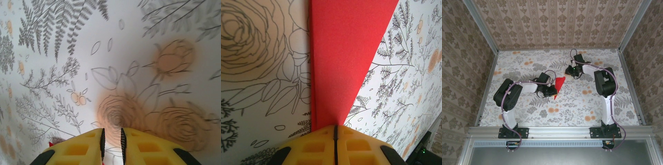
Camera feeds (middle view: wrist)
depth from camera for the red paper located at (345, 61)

7.8 cm

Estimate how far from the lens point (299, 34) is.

5.8 cm

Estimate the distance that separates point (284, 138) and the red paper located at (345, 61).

5.3 cm

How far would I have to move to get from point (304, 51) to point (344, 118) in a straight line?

5.6 cm

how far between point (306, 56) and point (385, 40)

7.0 cm

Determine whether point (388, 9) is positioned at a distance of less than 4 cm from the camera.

Nope

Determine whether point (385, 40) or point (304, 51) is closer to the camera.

Point (304, 51)

